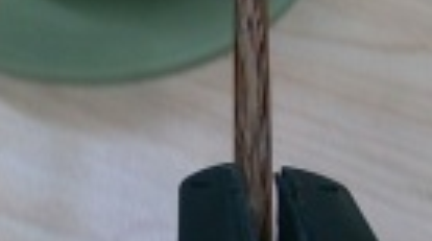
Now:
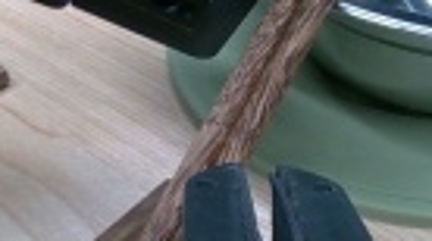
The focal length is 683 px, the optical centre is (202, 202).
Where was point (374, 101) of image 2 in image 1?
out of view
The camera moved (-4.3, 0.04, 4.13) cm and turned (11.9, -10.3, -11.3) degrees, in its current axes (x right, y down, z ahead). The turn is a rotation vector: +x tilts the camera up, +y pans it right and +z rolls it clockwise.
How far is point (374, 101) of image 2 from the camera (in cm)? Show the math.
Match in image 1: out of view, so can't triangulate
Estimated depth ≈ 20.2 cm
